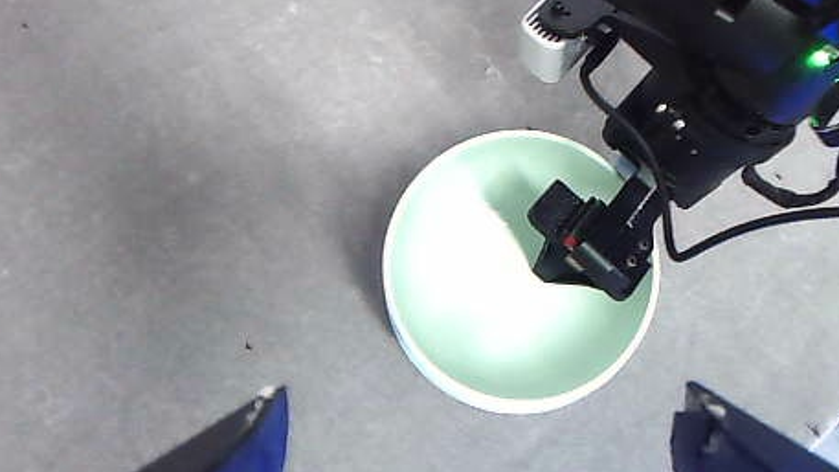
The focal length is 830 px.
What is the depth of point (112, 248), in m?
0.47
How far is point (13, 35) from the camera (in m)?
0.50
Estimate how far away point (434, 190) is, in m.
0.47
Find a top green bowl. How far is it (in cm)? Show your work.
Location: (470, 292)
Edges: (454, 148), (579, 399)
Size in the image = sqrt((579 - 454)**2 + (399 - 148)**2) = 280 px
Actual size ~ 15.6 cm
Distance = focal length * actual size / size in the image = 830 * 15.6 / 280 = 46.2 cm
